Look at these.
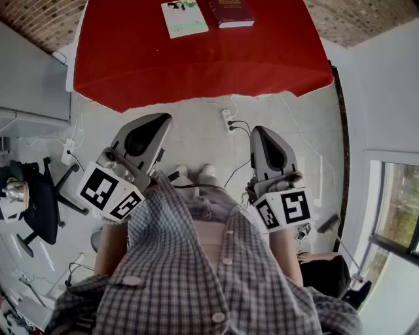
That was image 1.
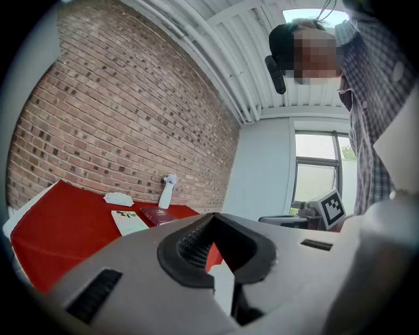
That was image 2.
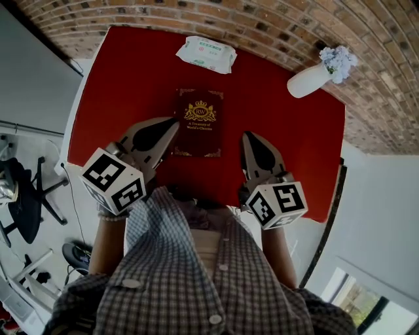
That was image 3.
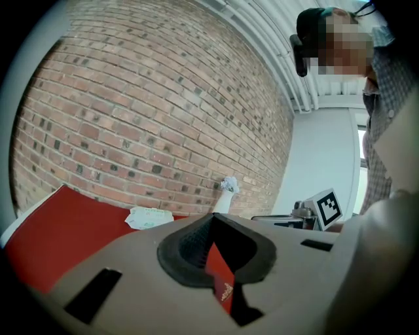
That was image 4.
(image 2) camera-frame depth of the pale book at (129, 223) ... 14.5 inches
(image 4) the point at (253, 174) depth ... 34.0 inches
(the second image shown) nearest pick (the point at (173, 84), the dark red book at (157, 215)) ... The dark red book at (157, 215)
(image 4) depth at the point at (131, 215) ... 12.2 inches
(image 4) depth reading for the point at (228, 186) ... 22.3 inches
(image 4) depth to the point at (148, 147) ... 15.7 inches
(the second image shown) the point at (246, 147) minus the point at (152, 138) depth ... 45.3 inches
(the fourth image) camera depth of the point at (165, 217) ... 14.8 inches
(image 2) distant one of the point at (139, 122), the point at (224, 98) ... The point at (224, 98)
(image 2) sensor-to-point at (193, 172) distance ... 46.7 inches
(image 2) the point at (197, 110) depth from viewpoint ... 44.2 inches
